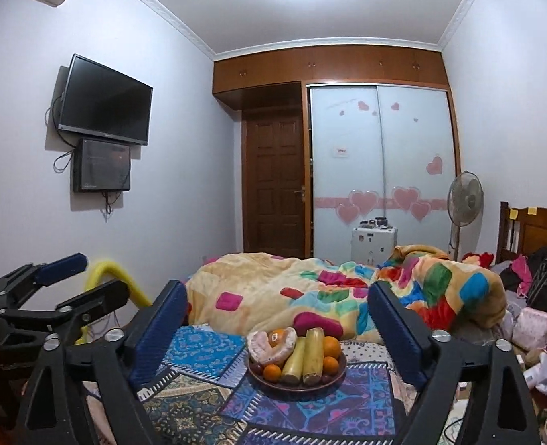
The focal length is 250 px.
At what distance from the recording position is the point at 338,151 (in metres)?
2.237

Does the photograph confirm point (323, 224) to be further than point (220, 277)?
Yes

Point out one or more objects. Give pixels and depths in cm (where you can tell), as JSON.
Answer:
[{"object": "patterned cloth", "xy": [315, 410], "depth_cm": 31.4}, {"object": "colourful blanket", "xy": [323, 295]}, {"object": "brown plate", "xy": [341, 371], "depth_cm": 39.1}]

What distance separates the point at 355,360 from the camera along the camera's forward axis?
44.7cm

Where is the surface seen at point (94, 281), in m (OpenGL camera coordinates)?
(-1.010, -0.337, -1.104)

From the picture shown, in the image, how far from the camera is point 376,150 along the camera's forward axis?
2120 mm

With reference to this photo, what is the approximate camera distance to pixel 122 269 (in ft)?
4.521

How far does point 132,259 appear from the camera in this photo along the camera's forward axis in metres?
1.483

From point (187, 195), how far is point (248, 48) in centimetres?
175.5

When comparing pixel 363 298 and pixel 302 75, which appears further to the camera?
pixel 302 75

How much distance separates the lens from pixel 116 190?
1269 mm

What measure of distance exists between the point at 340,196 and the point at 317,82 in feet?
3.842

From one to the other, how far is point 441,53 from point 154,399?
127.23 inches

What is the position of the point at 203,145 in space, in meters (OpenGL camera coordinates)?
(-0.714, 0.783, -2.392)

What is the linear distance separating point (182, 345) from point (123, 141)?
1309 mm

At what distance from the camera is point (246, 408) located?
12.72 inches

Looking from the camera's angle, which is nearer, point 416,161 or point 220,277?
point 220,277

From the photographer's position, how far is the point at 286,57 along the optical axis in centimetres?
219.5
